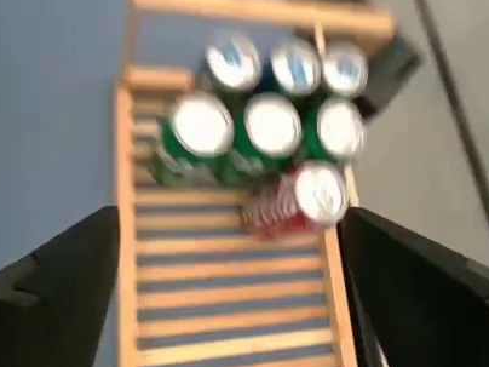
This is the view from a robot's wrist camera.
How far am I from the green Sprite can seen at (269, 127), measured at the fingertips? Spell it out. two hundred forty-eight millimetres
